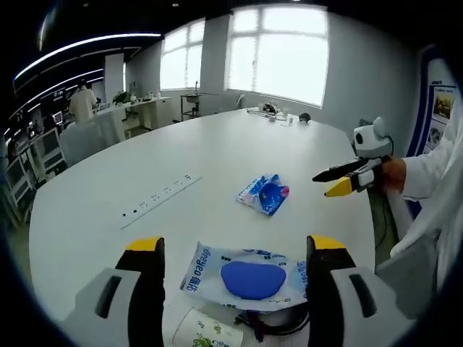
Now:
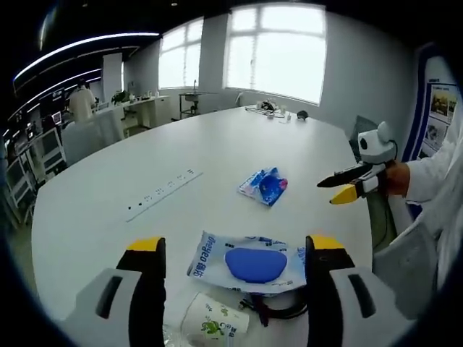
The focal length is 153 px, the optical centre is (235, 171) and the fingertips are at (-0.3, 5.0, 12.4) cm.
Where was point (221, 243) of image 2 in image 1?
[216, 256]
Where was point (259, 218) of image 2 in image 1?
[258, 228]
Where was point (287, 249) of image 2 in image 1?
[287, 263]
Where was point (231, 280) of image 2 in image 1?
[226, 296]
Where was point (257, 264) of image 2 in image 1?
[254, 279]
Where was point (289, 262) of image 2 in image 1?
[288, 277]
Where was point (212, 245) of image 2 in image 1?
[207, 259]
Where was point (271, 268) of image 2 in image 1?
[269, 284]
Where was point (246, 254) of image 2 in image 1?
[243, 268]
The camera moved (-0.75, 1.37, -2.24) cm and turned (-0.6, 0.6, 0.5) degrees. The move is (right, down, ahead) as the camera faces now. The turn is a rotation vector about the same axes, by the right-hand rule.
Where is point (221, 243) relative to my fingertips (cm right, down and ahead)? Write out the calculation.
Same point in image 1: (216, 256)
Lens distortion: too large to triangulate
Depth by eye ≈ 27.1 cm
Right of the camera ≈ -2.9 cm
Down from the camera ≈ 13.9 cm
Offset = (right, down, depth) − fingertips = (-2.9, 13.9, 27.1) − (-0.3, 5.0, 12.4) = (-2.6, 8.9, 14.7) cm
Would the fingertips close on that exact spot? no
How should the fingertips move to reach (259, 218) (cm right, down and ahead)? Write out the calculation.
Same point in image 1: (258, 228)
Lens distortion: small
Corrected for the turn = (258, 228) rotated by (0.6, -0.6, -0.5) degrees = (257, 226)
Shift in y = 226 − 218 = 8 px, too small to triangulate
Depth by eye ≈ 34.8 cm
Right of the camera ≈ 5.6 cm
Down from the camera ≈ 11.1 cm
Offset = (right, down, depth) − fingertips = (5.6, 11.1, 34.8) − (-0.3, 5.0, 12.4) = (5.9, 6.1, 22.4) cm
Would the fingertips close on that exact spot? no
